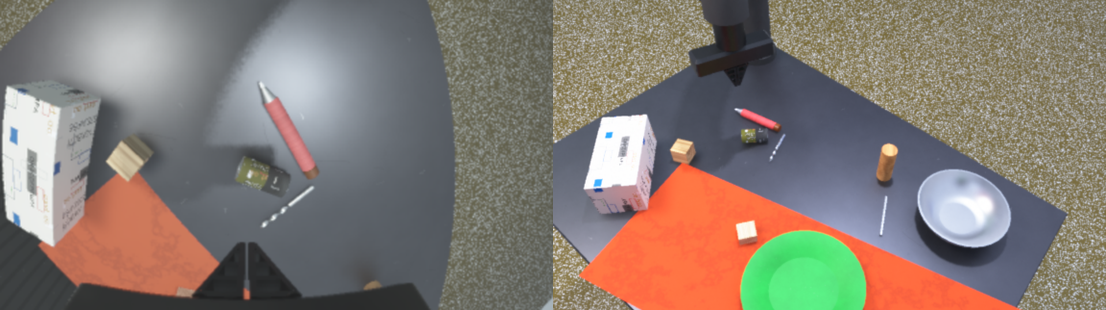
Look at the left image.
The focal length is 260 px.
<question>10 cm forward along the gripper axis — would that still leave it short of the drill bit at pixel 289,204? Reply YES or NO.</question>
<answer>YES</answer>
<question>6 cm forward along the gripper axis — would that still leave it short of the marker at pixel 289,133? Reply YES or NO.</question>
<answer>YES</answer>
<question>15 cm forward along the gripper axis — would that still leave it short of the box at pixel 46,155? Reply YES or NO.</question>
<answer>NO</answer>
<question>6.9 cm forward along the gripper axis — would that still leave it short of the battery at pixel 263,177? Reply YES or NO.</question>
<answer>YES</answer>
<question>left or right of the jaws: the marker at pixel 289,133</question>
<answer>Right</answer>
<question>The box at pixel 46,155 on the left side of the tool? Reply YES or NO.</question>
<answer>YES</answer>
